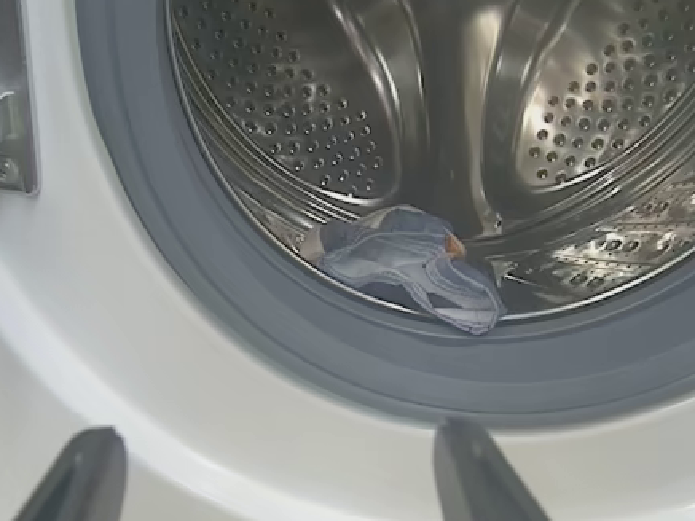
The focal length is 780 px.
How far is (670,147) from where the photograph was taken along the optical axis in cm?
61.8

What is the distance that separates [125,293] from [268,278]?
0.060m

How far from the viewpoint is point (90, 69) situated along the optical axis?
0.274 m

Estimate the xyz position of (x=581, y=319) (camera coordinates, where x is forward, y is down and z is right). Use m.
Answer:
(0.369, 0.028, 0.108)

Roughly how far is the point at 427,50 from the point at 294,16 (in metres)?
0.103

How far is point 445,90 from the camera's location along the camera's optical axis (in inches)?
24.15

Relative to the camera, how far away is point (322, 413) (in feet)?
1.157

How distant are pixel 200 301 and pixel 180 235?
3.3cm

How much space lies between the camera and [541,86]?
616 millimetres

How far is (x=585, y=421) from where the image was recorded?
0.358 metres

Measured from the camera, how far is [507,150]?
63.6 cm

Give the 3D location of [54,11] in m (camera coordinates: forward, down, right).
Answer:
(0.266, -0.085, -0.100)

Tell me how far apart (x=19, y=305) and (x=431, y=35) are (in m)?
0.388

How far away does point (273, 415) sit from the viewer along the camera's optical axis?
353 millimetres

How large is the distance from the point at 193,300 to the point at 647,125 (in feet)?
1.430

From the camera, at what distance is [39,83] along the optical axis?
10.95 inches

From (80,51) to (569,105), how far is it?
442 millimetres

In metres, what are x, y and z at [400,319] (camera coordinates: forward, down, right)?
(0.378, 0.029, 0.026)
